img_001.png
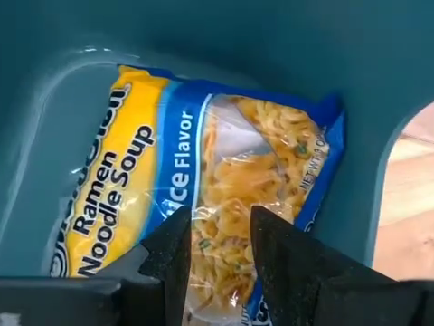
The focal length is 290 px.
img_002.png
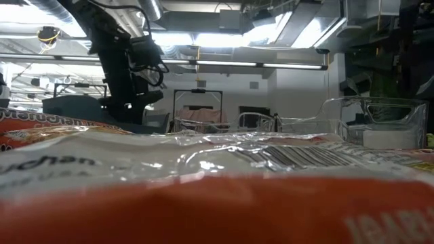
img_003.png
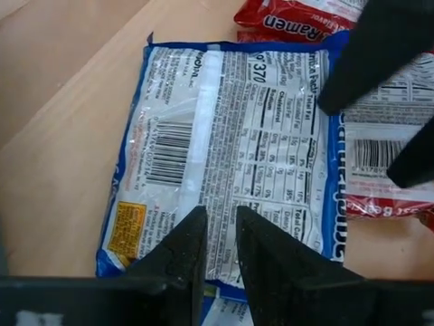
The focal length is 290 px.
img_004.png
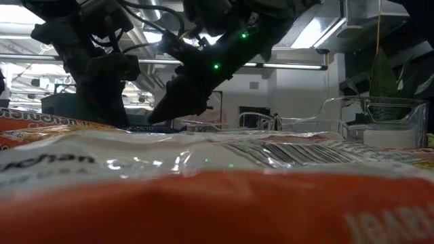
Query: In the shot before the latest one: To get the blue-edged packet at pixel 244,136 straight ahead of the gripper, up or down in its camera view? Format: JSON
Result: {"estimate": "up"}
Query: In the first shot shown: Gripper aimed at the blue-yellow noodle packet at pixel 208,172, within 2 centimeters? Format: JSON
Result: {"estimate": true}
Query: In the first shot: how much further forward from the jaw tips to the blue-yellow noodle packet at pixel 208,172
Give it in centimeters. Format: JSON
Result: {"estimate_cm": 3.1}
